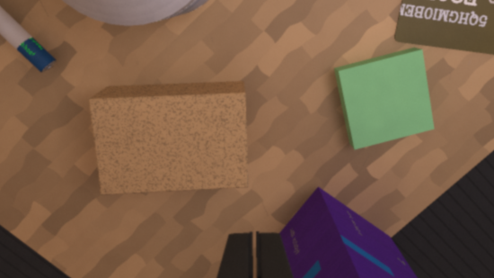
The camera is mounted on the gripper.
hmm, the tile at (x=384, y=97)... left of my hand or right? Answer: Right.
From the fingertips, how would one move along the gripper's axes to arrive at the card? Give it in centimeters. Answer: 12.8 centimetres to the right / 6.4 centimetres up / 13.2 centimetres forward.
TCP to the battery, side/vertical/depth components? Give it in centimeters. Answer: 12.6 centimetres to the left / 4.7 centimetres up / 11.1 centimetres forward.
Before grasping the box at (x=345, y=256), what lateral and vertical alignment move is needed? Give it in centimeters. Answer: 4.3 centimetres to the right / 5.3 centimetres down.
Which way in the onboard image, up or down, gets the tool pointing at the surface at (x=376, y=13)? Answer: Up.
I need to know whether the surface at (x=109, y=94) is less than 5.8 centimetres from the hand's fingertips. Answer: No.
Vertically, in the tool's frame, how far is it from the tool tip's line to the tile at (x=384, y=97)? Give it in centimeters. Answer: 1.0 centimetres up.
